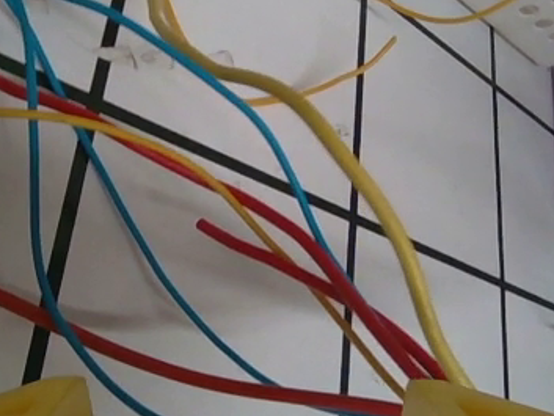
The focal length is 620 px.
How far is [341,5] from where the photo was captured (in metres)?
0.235

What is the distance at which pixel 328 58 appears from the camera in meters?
0.223

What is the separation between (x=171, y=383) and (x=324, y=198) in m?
0.081

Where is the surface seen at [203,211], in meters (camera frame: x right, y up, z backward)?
(-0.020, -0.001, -0.171)

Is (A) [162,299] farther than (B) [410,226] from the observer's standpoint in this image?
No

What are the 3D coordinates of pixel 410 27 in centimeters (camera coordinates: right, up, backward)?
(5.7, 7.7, -26.7)

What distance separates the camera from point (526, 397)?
0.273 metres

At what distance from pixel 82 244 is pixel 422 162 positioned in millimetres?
153

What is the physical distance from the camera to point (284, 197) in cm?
19.4

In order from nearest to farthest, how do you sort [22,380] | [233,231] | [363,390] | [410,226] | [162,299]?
[22,380], [162,299], [233,231], [363,390], [410,226]

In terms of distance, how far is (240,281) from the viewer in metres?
0.175

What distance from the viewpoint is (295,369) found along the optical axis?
0.602 ft

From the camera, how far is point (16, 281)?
13.1cm

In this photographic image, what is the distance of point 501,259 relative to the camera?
0.921 feet

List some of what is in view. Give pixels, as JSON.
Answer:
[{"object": "red cable", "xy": [209, 379]}, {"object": "thick yellow cable", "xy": [371, 187]}]

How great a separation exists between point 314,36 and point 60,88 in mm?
104

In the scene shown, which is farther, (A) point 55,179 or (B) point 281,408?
(B) point 281,408

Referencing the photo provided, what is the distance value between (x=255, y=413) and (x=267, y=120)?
87mm
